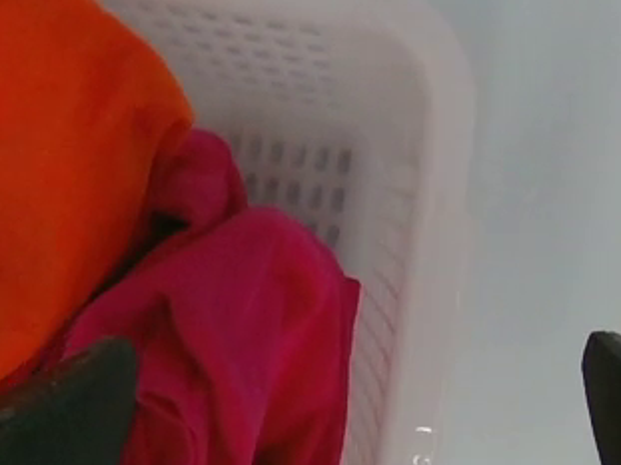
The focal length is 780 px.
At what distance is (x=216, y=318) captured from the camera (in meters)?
0.21

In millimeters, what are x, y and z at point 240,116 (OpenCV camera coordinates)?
(-29, -49, 335)

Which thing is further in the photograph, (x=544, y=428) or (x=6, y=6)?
(x=544, y=428)

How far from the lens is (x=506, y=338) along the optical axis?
0.33m

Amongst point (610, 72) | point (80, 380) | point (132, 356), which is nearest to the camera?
point (80, 380)

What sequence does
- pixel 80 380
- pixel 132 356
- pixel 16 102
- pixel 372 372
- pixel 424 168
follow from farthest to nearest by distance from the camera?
pixel 372 372 > pixel 424 168 > pixel 16 102 > pixel 132 356 > pixel 80 380

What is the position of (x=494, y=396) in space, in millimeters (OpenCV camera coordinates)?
(77, 69, 328)

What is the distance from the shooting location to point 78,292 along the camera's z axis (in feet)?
0.70

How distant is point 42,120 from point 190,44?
87 millimetres

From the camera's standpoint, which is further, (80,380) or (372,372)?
(372,372)

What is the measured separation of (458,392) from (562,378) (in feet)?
0.14

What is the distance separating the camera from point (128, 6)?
0.25 meters

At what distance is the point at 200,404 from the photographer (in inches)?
7.79

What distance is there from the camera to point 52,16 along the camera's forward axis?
0.20 m

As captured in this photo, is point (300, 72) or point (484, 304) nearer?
point (300, 72)

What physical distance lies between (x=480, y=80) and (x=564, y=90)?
0.03 meters

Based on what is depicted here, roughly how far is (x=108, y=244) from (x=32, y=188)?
0.076ft

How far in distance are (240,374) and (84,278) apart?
0.05 metres

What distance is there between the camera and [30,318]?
215mm

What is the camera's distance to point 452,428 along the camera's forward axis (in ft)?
1.09

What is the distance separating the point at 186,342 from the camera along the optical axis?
0.20 m

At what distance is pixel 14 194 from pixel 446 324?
4.89 inches

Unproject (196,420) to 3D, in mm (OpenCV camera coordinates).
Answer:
(-28, 46, 194)
